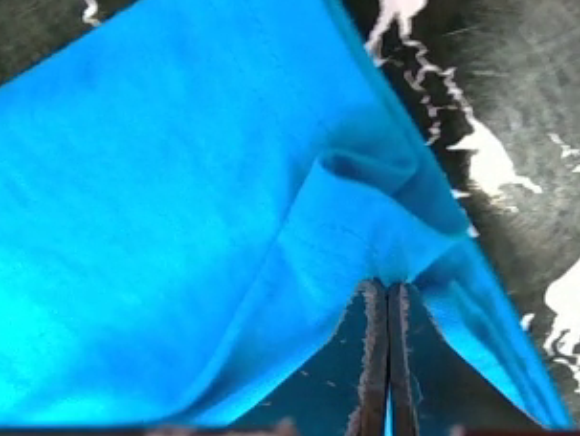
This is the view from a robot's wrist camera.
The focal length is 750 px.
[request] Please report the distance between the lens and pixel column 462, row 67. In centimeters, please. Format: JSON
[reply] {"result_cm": 15.6}
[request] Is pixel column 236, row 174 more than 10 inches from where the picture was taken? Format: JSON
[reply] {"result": false}
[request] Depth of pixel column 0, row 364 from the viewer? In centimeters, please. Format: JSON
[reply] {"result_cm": 18.5}
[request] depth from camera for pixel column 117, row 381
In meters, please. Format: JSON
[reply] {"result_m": 0.182}
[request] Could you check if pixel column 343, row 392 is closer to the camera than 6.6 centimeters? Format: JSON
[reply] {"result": false}
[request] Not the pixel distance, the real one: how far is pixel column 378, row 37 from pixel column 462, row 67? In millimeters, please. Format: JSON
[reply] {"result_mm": 19}
